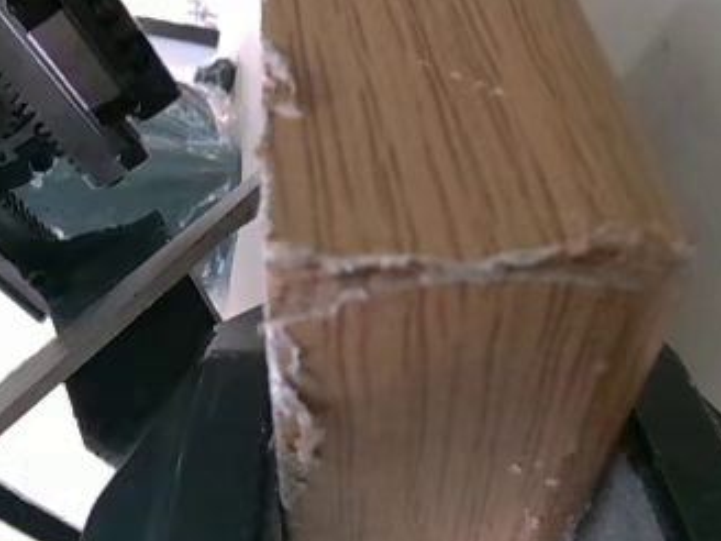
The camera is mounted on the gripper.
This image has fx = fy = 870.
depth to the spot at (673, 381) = 7.6 cm
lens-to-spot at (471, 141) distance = 6.6 cm
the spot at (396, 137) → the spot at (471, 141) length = 0.6 cm
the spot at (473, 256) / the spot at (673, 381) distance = 3.0 cm
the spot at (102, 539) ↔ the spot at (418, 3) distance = 5.1 cm
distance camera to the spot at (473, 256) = 5.6 cm
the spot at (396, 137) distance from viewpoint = 6.6 cm
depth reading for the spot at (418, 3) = 7.6 cm
